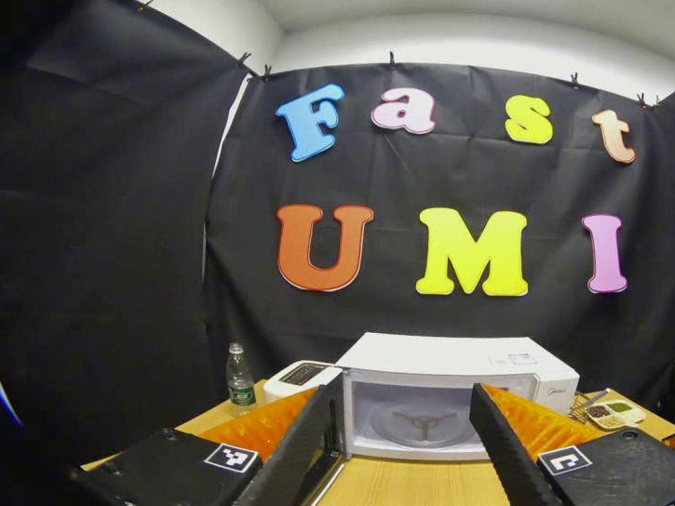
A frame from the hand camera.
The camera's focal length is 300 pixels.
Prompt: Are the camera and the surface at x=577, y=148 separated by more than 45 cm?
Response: yes

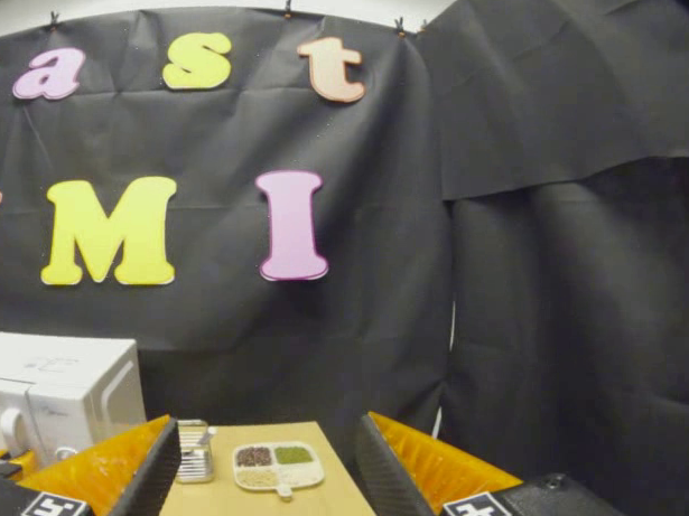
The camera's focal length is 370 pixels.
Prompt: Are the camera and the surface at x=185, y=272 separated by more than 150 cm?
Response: no

